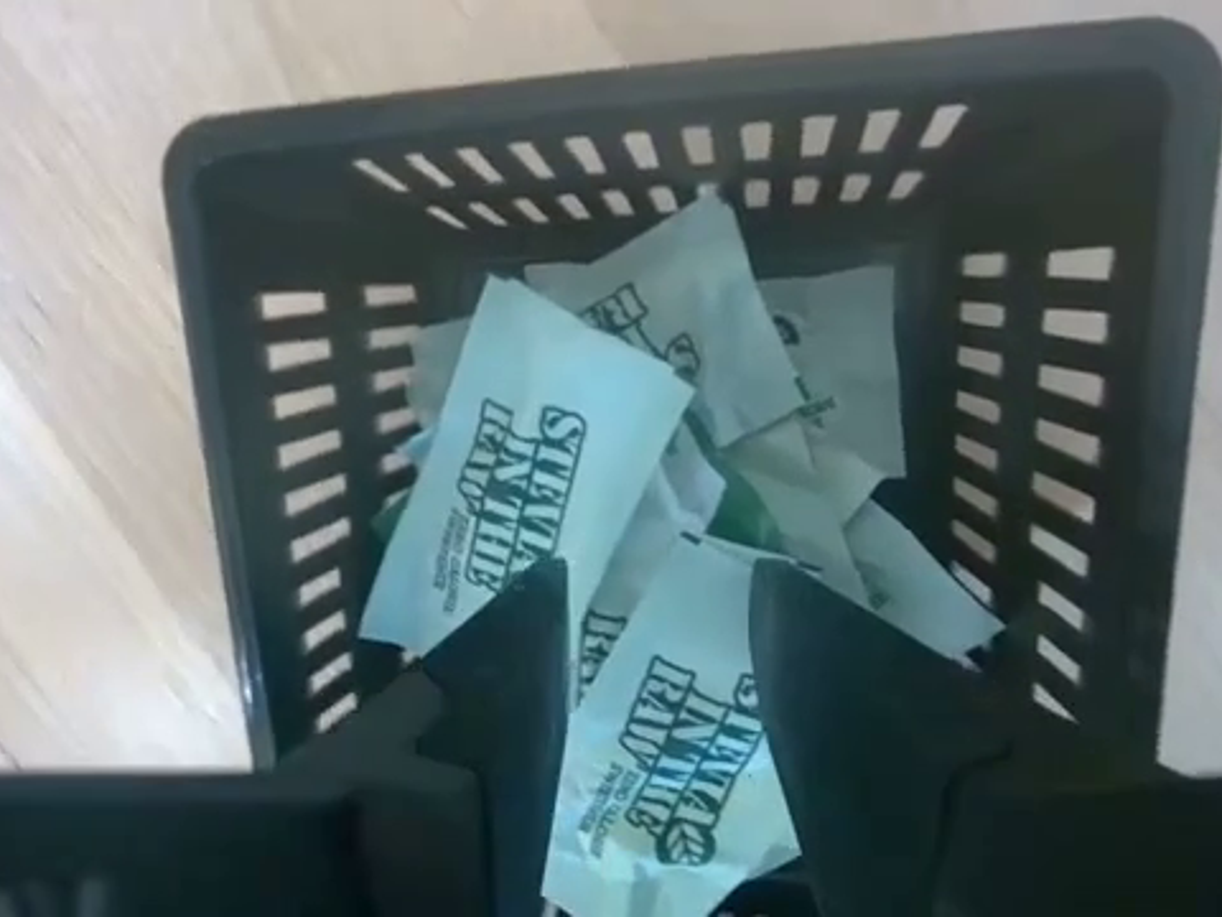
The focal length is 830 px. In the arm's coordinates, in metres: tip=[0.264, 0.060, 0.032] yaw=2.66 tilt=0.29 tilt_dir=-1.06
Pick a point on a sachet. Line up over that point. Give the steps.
Sachet: at (668, 739)
Spot straight below the gripper: (667, 583)
Error right in the picture: about 0.001 m
Error up in the picture: about -0.023 m
Picture right, in the arm's axes = (cos(yaw), sin(yaw)) = (cos(2.66), sin(2.66)) = (-0.886, 0.463)
Picture up, in the arm's axes = (-sin(yaw), cos(yaw)) = (-0.463, -0.886)
Move = error right * picture right + error up * picture up = 0.001 * (-0.886, 0.463) + (-0.023) * (-0.463, -0.886) = (0.010, 0.021) m
Goal = tip + move = (0.264, 0.060) + (0.010, 0.021) = (0.274, 0.081) m
Length of the move = sqrt(0.010^2 + 0.021^2) = 0.023 m
Lined up before moving (within 0.02 m)? 0.023 >= 0.02, so no
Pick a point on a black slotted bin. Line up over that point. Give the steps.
Black slotted bin: at (255, 383)
Spot straight below the gripper: (667, 583)
Error right in the picture: about -0.055 m
Error up in the picture: about 0.027 m
Picture right, in the arm's axes = (cos(yaw), sin(yaw)) = (cos(2.66), sin(2.66)) = (-0.886, 0.463)
Picture up, in the arm's axes = (-sin(yaw), cos(yaw)) = (-0.463, -0.886)
Move = error right * picture right + error up * picture up = -0.055 * (-0.886, 0.463) + 0.027 * (-0.463, -0.886) = (0.036, -0.049) m
Goal = tip + move = (0.264, 0.060) + (0.036, -0.049) = (0.300, 0.011) m
Length of the move = sqrt(0.036^2 + (-0.049)^2) = 0.061 m
Lined up before moving (within 0.02 m)? 0.061 >= 0.02, so no
